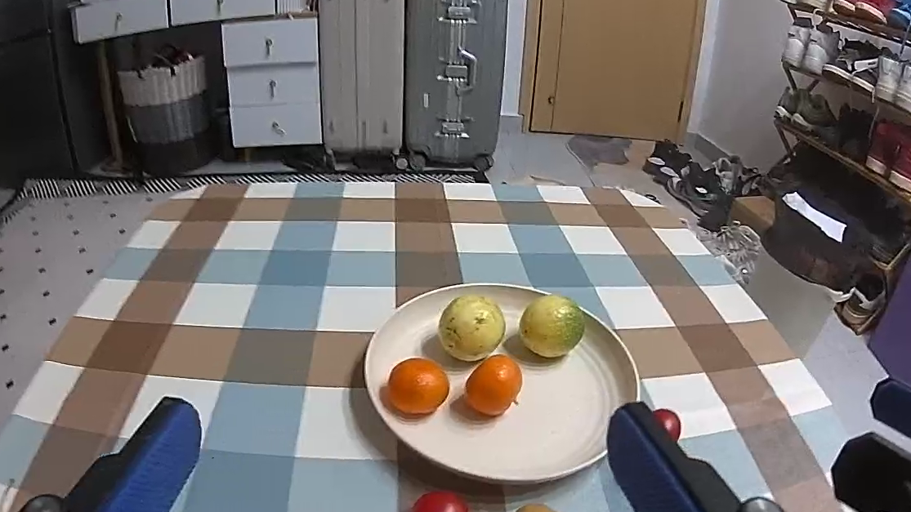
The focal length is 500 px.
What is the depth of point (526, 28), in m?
2.093
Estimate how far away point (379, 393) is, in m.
0.337
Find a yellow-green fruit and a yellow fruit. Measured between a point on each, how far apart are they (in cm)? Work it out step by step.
Yellow-green fruit: at (551, 325), depth ≈ 36.1 cm
Yellow fruit: at (471, 327), depth ≈ 35.5 cm
Gap across the image ≈ 6.1 cm
Depth gap = 36.1 - 35.5 = 0.6 cm
Straight-line distance = sqrt(gap across the image^2 + depth gap^2) = sqrt(6.1^2 + 0.6^2) = 6.1 cm
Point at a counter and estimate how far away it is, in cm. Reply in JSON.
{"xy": [288, 254], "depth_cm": 51.8}
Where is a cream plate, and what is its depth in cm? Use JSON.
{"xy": [569, 429], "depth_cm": 32.2}
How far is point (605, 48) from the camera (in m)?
2.143
